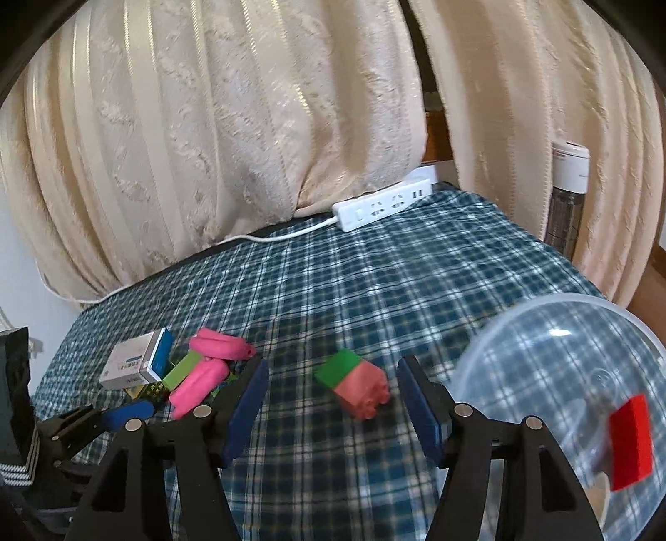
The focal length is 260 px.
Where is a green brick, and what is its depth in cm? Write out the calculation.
Position in the image: (338, 365)
Endpoints: (321, 382), (352, 351)
Size in the image = √((352 − 321)² + (382 − 351)²) = 44 px
Real size ≈ 3.1 cm
Distance from the camera = focal length × real size ÷ size in the image = 260 × 3.1 ÷ 44 = 18.3 cm
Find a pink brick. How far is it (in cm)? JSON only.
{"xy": [364, 388], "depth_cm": 15.7}
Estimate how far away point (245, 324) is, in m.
0.289
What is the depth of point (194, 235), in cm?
50.1
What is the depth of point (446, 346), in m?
0.195
